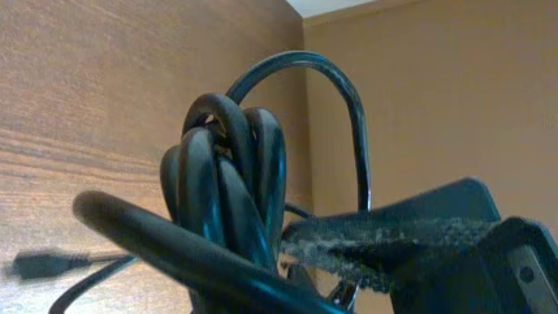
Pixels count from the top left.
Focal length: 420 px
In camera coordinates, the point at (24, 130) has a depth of 35.2 cm.
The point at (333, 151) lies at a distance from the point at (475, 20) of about 39.6 cm.
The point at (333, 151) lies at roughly 94.6 cm from the camera.
